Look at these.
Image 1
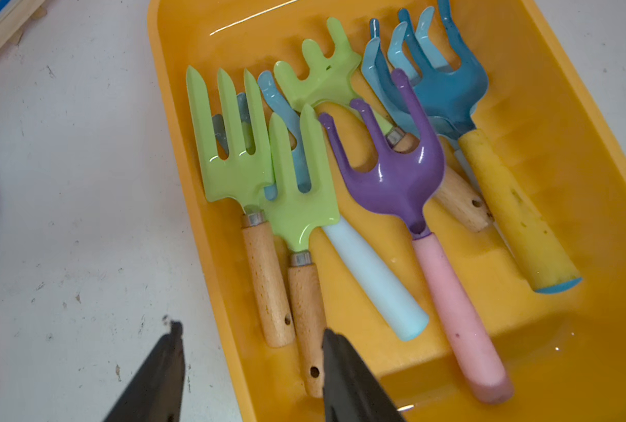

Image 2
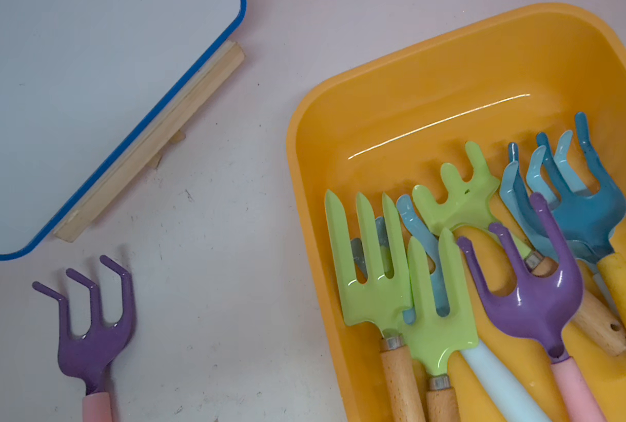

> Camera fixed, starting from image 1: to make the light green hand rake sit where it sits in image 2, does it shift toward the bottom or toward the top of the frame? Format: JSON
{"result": "toward the bottom"}
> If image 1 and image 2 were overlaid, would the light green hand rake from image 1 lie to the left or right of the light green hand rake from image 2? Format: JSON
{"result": "left"}
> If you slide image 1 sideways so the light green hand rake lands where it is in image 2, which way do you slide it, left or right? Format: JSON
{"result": "right"}
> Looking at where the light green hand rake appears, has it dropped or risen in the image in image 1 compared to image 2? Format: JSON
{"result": "risen"}
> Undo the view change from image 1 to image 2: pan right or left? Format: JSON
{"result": "right"}
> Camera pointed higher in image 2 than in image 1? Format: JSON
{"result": "yes"}
